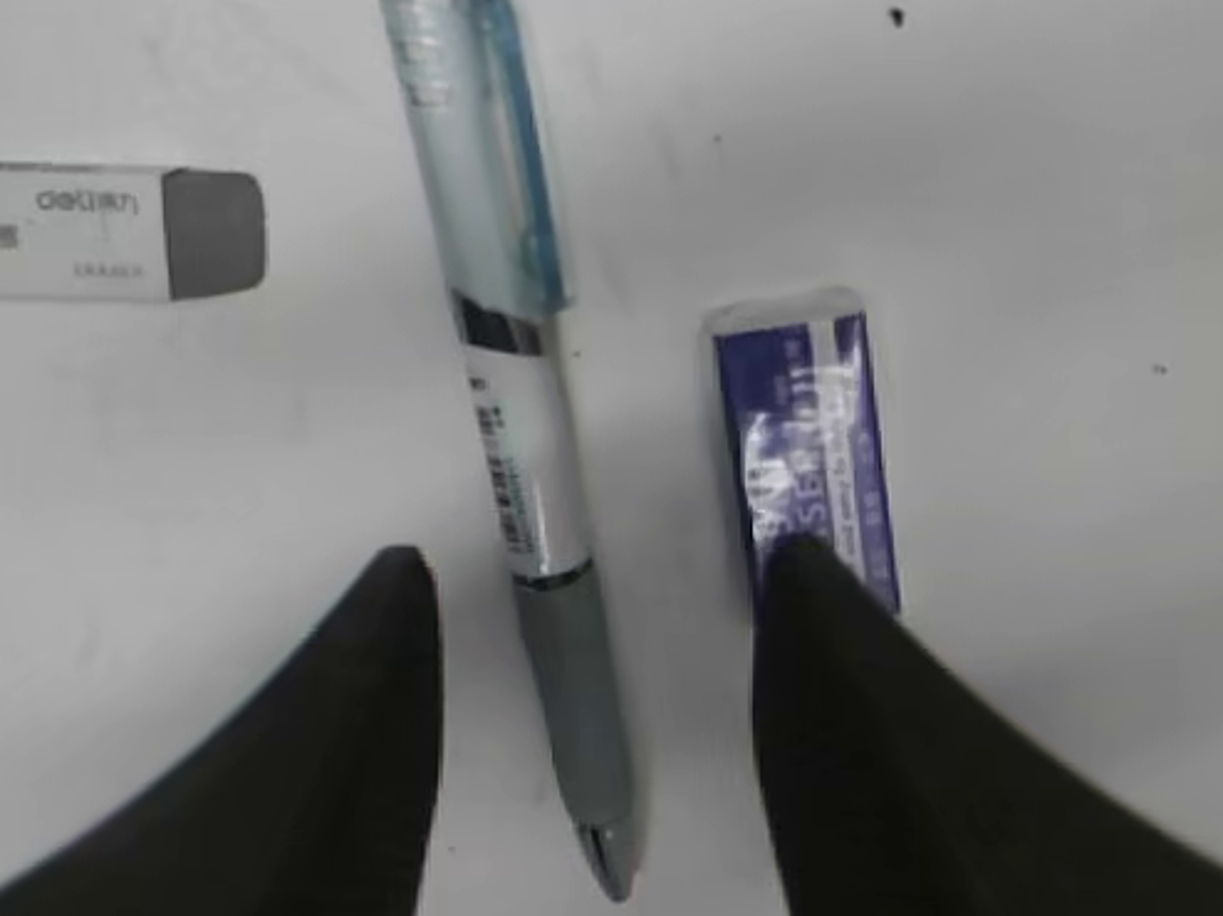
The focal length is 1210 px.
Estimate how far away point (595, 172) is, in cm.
15.6
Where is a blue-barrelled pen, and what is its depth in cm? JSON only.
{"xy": [496, 367], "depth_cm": 15.4}
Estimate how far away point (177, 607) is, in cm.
17.4
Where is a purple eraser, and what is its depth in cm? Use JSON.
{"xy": [805, 444], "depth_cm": 15.6}
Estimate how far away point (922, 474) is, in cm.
16.8
